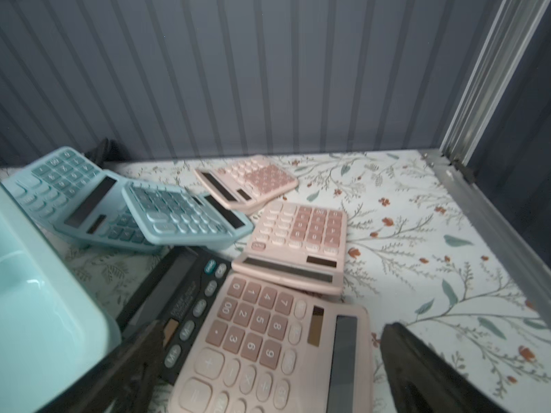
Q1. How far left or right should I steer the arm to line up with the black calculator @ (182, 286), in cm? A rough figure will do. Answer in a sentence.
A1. The left/right gap between the gripper fingers and the black calculator @ (182, 286) measures 10cm left.

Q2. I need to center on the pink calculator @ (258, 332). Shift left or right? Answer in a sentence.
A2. To center on the pink calculator @ (258, 332), the arm must translate left.

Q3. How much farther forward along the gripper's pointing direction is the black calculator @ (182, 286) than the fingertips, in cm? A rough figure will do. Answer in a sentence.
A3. Along the gripper's pointing direction, the black calculator @ (182, 286) lies ahead of the fingertips by 13cm.

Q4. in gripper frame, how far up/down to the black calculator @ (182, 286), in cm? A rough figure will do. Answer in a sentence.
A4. For the arm to point straight at the black calculator @ (182, 286), its up/down shift in the tool frame is 11cm down.

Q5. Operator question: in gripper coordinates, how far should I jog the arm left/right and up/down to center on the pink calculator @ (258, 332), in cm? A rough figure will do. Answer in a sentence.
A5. The alignment correction needed for the pink calculator @ (258, 332) in the gripper's frame is 2cm left and 11cm down.

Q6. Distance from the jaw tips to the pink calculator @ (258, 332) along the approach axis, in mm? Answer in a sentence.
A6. Along the gripper's pointing direction, the pink calculator @ (258, 332) lies ahead of the fingertips by 79mm.

